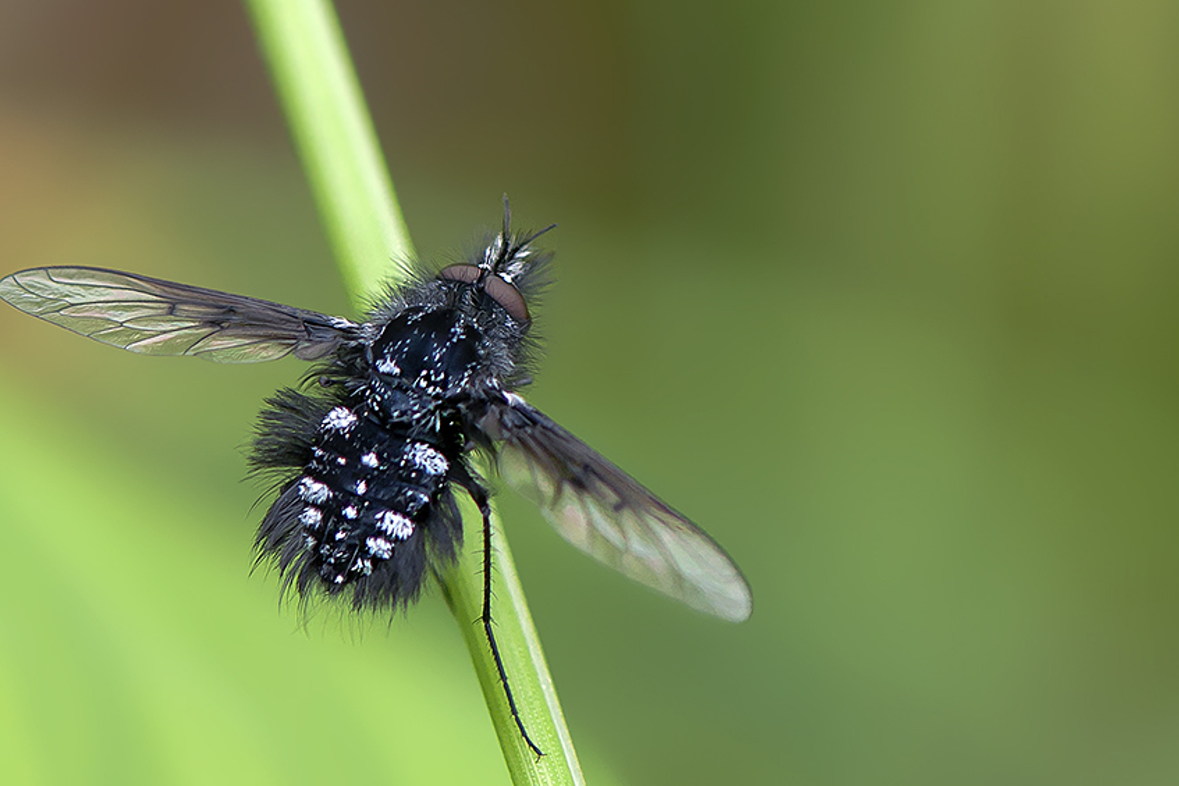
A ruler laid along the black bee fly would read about 0.014 meters.
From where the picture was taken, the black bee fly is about 0.027 meters away.
